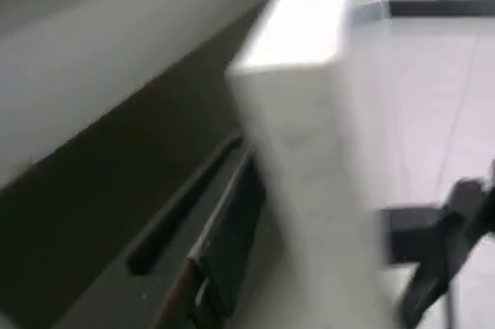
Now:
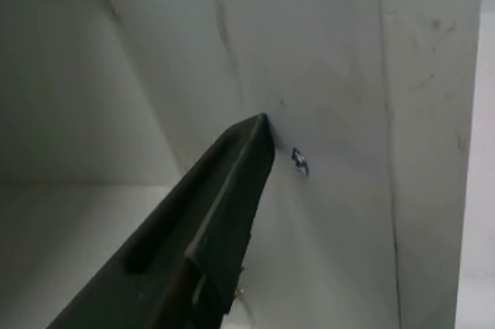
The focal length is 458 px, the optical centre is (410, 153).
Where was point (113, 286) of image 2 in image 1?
on the gripper
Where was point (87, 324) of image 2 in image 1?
on the gripper
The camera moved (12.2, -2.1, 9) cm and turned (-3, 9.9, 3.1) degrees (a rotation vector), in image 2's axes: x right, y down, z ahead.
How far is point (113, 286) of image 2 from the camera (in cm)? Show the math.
In image 1: it moves with the camera, so can't triangulate
Depth ≈ 7.0 cm
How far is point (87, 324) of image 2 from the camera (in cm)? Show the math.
In image 1: it moves with the camera, so can't triangulate
Depth ≈ 6.5 cm
